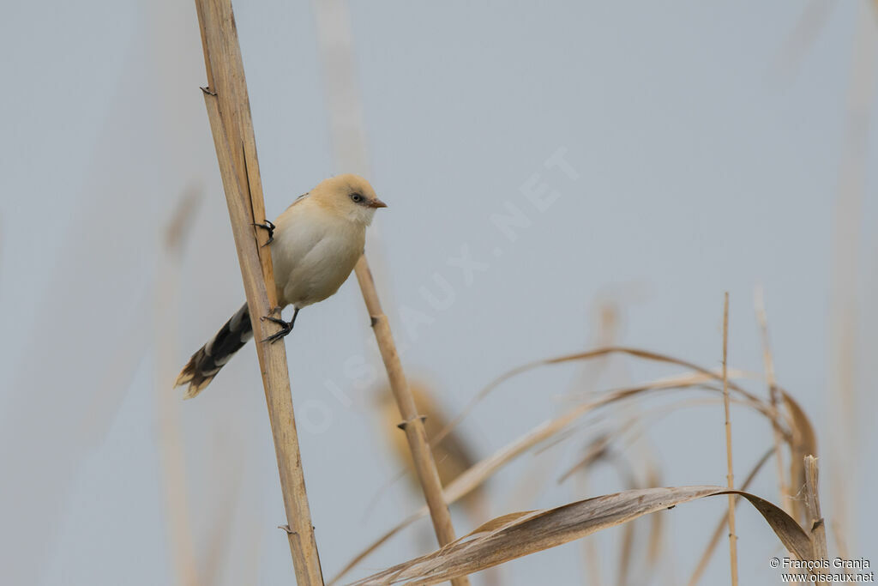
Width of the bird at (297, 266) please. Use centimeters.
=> 4.4 centimeters
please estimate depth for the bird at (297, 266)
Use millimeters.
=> 532 millimeters
